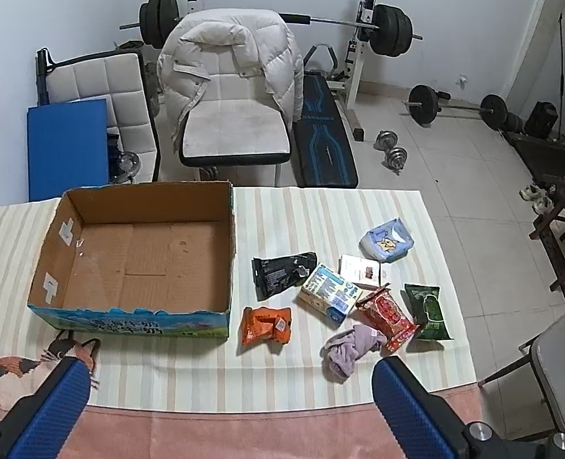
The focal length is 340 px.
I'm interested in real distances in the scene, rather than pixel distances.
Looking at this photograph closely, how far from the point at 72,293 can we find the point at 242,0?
194.3cm

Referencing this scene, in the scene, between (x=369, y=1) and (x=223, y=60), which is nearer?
(x=223, y=60)

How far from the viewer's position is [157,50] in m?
1.697

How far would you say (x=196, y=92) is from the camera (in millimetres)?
1372

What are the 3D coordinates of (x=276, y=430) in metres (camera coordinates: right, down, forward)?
(0.000, 0.308, 0.459)

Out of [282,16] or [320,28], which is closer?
[282,16]

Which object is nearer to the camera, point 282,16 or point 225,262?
point 225,262

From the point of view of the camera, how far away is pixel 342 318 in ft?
1.857

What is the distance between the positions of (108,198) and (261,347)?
39.7 cm

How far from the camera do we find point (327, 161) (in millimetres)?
1709

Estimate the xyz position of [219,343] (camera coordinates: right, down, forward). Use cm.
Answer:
(-10.2, 18.8, 53.2)

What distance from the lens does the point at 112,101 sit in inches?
41.31

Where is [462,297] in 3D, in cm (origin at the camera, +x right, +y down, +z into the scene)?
(89.1, 30.5, 147.1)

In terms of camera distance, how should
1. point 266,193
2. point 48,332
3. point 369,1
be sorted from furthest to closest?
point 369,1, point 266,193, point 48,332

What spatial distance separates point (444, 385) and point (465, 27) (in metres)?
2.503

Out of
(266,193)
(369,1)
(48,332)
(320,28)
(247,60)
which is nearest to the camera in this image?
(48,332)

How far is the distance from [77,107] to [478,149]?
2.525 m

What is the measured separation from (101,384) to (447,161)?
7.369 ft

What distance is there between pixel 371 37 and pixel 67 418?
2129 millimetres

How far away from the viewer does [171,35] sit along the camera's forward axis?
119.2 cm

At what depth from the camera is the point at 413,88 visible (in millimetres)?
2397

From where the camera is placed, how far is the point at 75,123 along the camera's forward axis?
3.123ft

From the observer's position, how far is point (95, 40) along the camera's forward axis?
133.3 centimetres
